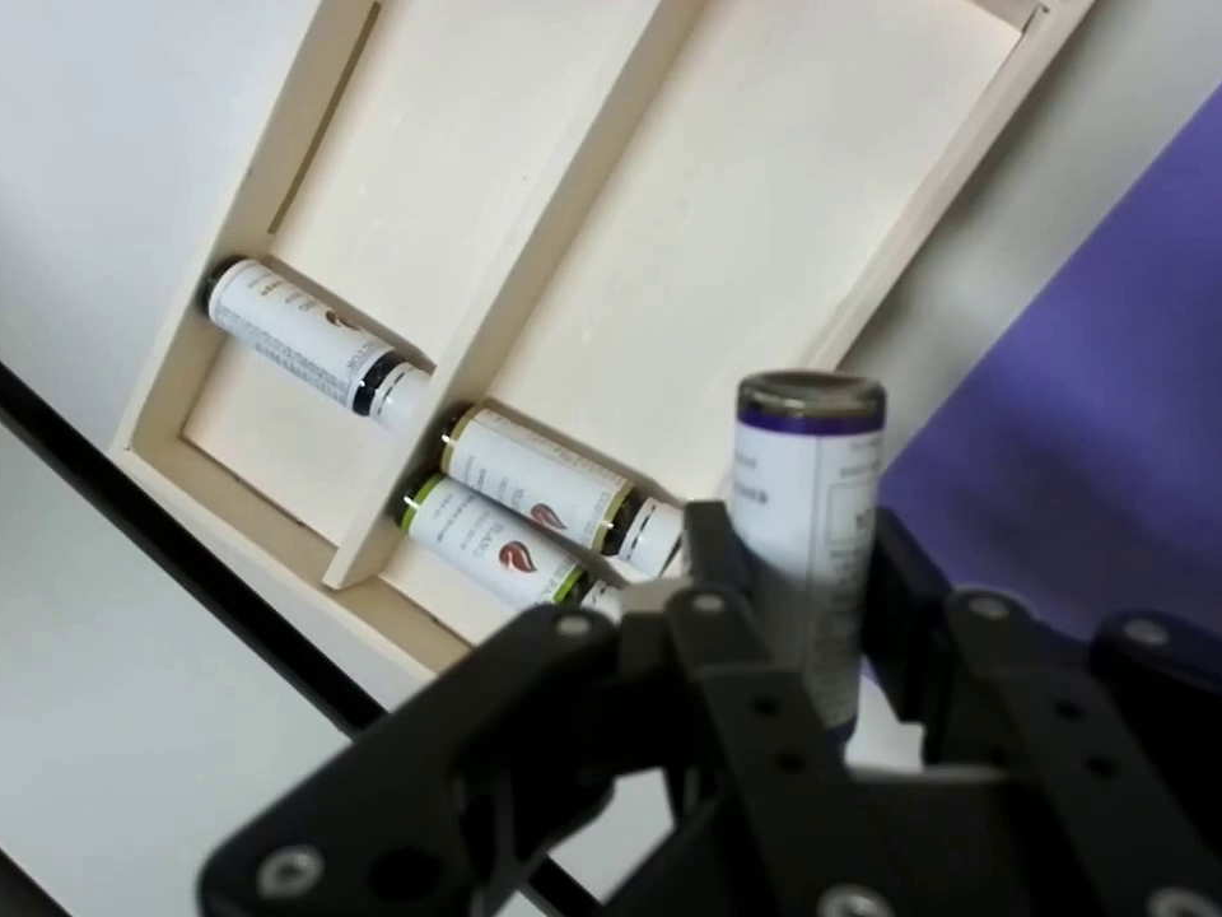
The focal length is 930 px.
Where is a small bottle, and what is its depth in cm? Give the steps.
Pixel: (262, 310)
Opposite edges: (209, 276), (417, 407)
Span in the image = √((417 − 209)² + (407 − 276)²) = 246 px
Actual span ≈ 8.0 cm
Depth = focal length × actual span ÷ span in the image = 930 × 8.0 ÷ 246 = 30.2 cm
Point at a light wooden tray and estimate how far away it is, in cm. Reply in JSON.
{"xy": [614, 192], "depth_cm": 28.4}
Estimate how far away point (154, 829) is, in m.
0.37
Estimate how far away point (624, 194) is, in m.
0.28
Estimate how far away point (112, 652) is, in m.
0.36
